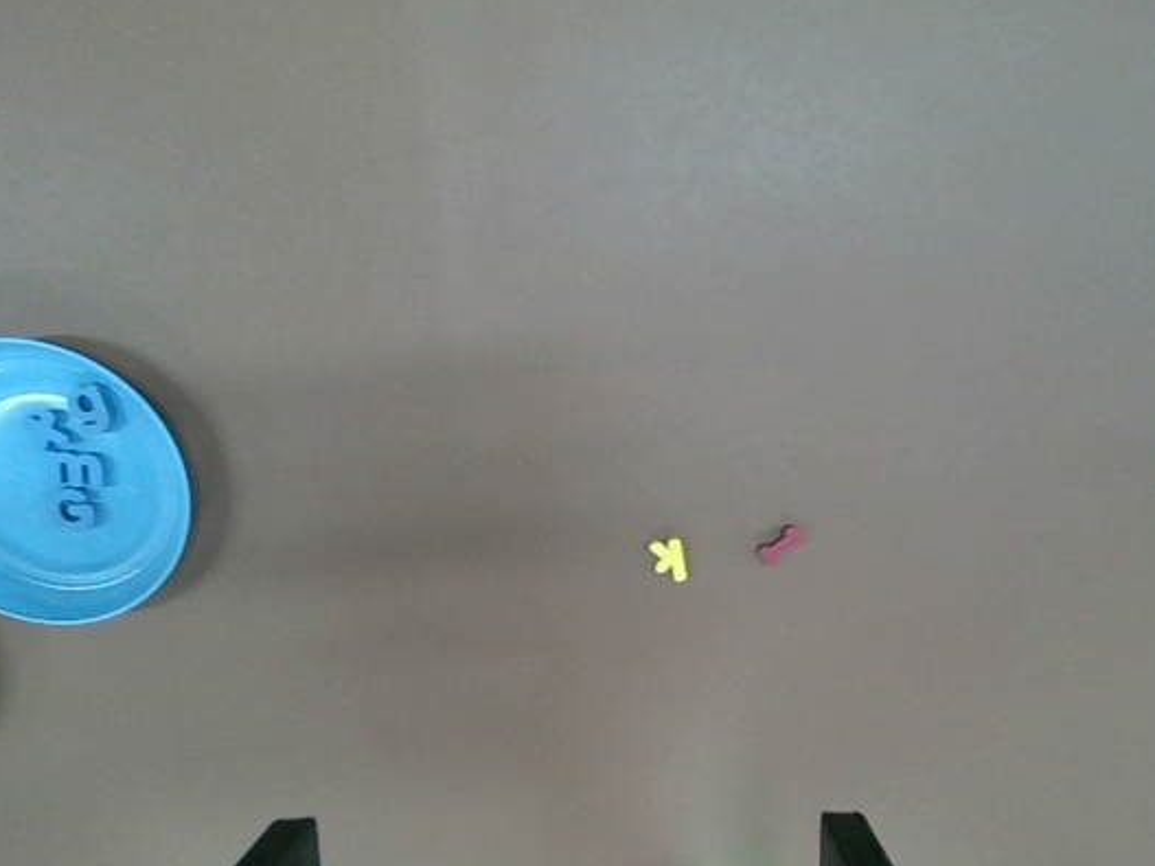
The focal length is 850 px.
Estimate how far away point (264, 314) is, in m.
0.556
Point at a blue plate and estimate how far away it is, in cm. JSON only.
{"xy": [55, 479], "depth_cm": 57.4}
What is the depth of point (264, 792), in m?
0.674
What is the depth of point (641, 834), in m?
0.703
